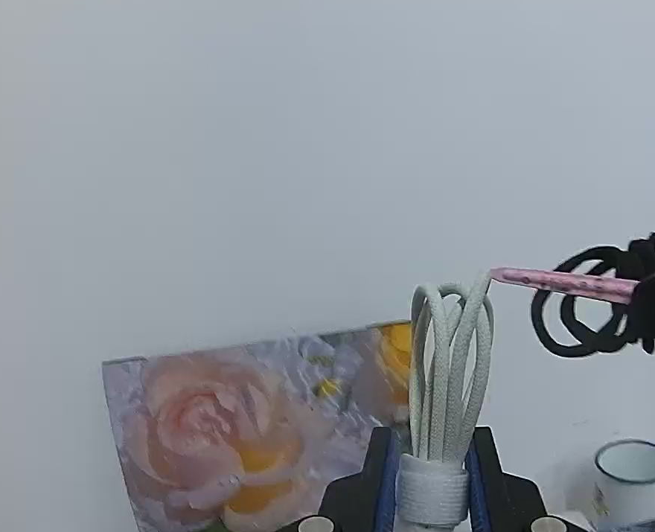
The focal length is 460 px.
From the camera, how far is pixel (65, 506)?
Around 380 mm.
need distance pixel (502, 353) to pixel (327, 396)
They're about 207 mm apart.
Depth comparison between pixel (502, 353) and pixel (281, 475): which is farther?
Pixel (502, 353) is the more distant one.
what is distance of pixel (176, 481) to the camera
Pixel (176, 481) sits about 369 mm away.
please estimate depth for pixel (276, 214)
It's 417 mm away.
